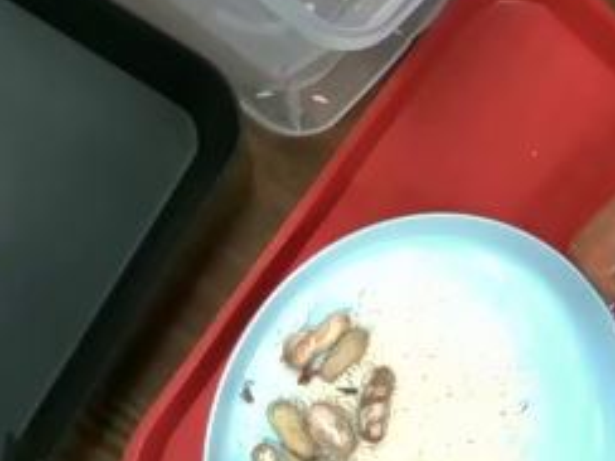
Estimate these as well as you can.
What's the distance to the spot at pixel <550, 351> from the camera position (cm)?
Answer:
About 34.4 cm.
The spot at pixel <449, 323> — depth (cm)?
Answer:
About 33.5 cm.
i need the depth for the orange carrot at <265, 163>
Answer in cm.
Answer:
I can't spot any orange carrot.
